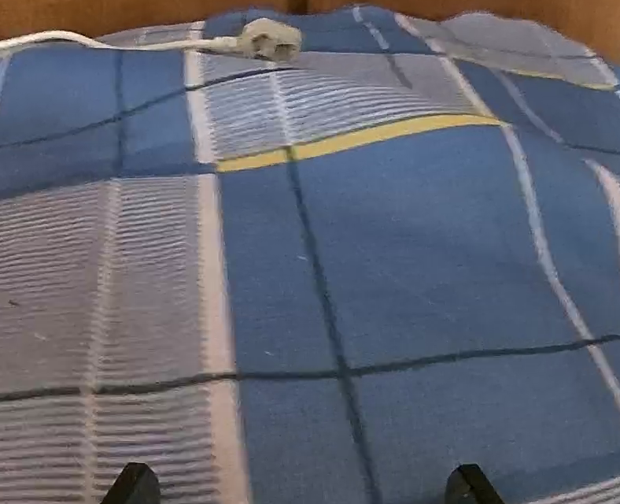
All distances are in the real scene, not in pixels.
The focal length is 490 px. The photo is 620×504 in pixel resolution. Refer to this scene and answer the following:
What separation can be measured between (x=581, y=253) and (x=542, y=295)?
0.032 m

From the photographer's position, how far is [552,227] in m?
0.188

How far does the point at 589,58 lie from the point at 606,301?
12.47 inches

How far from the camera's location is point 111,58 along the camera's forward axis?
244mm

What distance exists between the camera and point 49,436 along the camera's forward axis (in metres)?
0.118

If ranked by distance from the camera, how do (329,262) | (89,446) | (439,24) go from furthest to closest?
(439,24) > (329,262) > (89,446)

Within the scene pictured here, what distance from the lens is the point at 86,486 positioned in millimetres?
109

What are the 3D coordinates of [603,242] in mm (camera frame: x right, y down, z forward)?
(125, -9, 181)

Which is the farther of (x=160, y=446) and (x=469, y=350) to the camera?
(x=469, y=350)

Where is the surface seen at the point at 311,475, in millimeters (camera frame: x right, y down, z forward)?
(1, 58, 118)

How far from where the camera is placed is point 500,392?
0.141 meters

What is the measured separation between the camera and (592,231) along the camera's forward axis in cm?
18.3

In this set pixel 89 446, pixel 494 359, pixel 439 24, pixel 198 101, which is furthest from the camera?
pixel 439 24

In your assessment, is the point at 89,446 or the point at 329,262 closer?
the point at 89,446

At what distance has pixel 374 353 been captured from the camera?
0.149 m

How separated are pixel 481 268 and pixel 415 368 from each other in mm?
58

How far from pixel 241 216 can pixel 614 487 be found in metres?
0.167

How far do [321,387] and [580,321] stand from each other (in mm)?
107

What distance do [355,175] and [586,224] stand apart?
0.102m

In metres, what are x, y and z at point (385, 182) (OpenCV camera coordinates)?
(0.031, -0.030, 0.202)

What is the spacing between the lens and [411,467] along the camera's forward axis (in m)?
0.121

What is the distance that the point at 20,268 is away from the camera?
16.6 centimetres

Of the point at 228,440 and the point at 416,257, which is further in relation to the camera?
the point at 416,257
